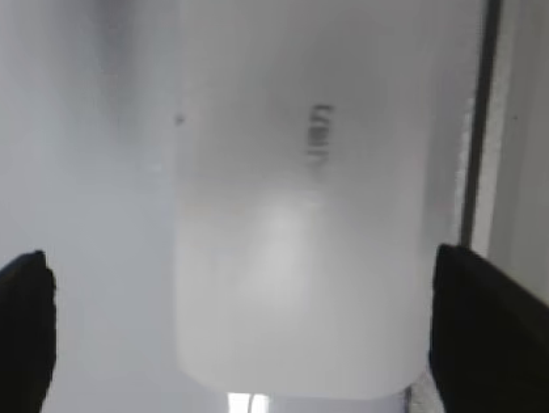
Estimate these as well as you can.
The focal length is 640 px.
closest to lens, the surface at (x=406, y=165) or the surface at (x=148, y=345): The surface at (x=406, y=165).
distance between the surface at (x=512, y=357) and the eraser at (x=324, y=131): 7 cm.
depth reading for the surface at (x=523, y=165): 18 cm.
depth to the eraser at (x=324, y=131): 15 cm.
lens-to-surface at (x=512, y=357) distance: 9 cm.
